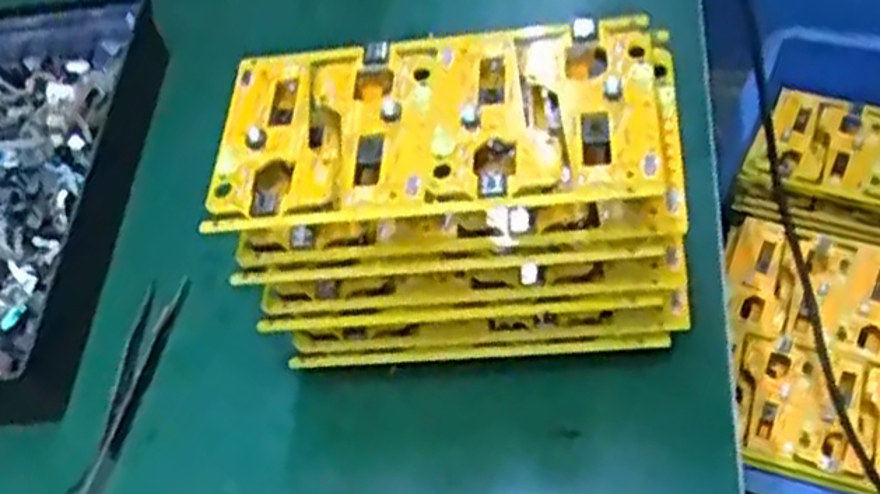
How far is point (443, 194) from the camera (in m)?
0.33
